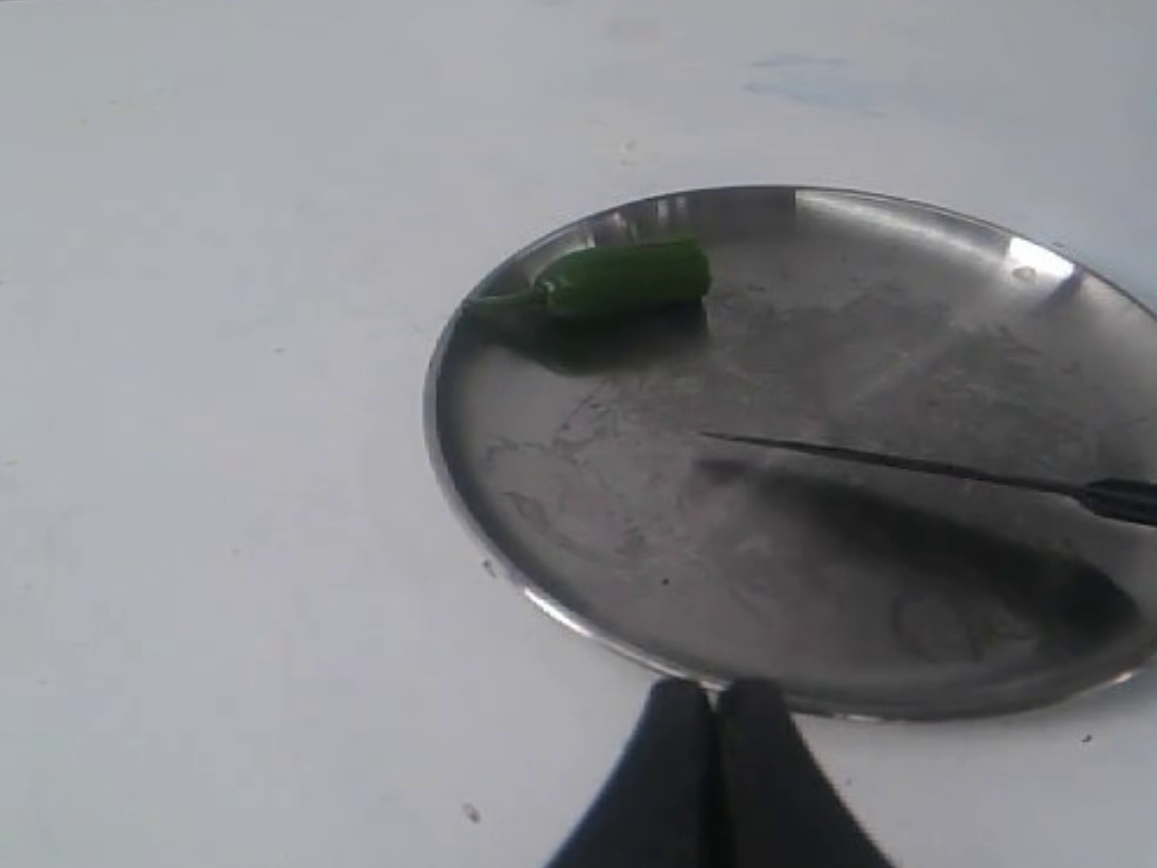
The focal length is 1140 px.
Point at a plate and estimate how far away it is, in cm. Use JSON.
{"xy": [889, 299], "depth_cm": 43.0}
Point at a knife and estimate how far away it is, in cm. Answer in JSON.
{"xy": [1076, 491], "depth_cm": 33.9}
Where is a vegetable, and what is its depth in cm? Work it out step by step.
Location: (621, 281)
Endpoints: (467, 304), (707, 264)
Size in pixels = sqrt((707 - 467)^2 + (304 - 264)^2) = 243 px
Physical size ≈ 8.7 cm
Distance = focal length * physical size / size in pixels = 1140 * 8.7 / 243 = 40.8 cm
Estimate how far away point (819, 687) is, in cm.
28.5
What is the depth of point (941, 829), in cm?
25.9
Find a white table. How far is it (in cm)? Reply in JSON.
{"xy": [190, 416], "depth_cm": 35.5}
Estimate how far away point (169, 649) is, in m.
0.28
